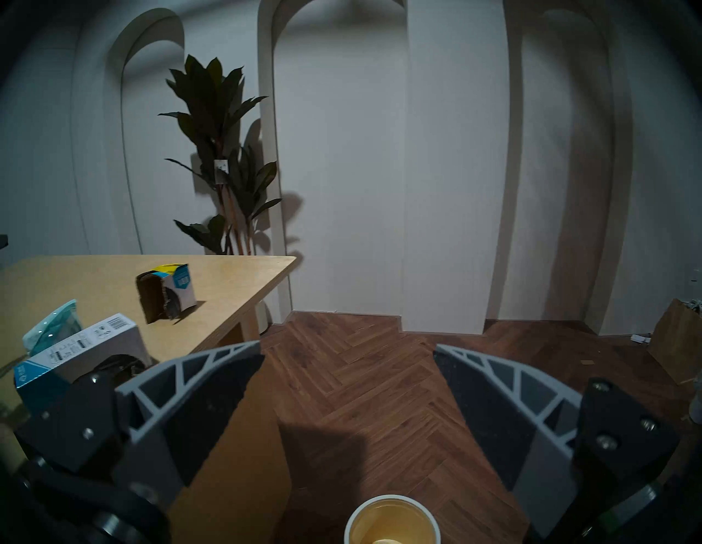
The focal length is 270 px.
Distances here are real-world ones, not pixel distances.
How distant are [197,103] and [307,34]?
80.2cm

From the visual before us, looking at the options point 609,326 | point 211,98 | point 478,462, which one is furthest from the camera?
point 609,326

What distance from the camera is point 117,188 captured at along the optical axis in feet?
5.711

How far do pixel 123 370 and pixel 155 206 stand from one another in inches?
84.17

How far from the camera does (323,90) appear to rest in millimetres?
1447

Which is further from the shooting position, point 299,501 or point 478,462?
point 478,462

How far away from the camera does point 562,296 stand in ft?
5.258

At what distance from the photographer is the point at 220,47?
1262 millimetres

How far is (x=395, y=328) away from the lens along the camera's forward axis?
1.681 metres

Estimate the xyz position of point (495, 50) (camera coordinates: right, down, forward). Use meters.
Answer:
(0.723, -1.085, 1.081)

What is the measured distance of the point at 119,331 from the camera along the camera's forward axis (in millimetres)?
214

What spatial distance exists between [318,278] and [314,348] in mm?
520

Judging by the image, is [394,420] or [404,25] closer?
[394,420]

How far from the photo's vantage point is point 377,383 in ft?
4.046

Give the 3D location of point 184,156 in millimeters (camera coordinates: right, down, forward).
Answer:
(-1112, -795, 1690)

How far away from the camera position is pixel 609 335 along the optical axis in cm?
142.2

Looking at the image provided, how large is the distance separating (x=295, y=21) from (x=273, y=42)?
0.179 m

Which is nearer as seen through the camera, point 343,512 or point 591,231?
point 343,512

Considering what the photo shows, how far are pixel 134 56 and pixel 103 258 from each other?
2.012 metres

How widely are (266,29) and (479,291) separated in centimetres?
194.4

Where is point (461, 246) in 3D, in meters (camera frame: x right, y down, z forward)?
(0.622, -0.141, 1.431)

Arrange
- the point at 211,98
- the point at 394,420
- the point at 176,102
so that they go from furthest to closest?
the point at 176,102 → the point at 211,98 → the point at 394,420

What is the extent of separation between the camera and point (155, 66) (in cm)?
150.1
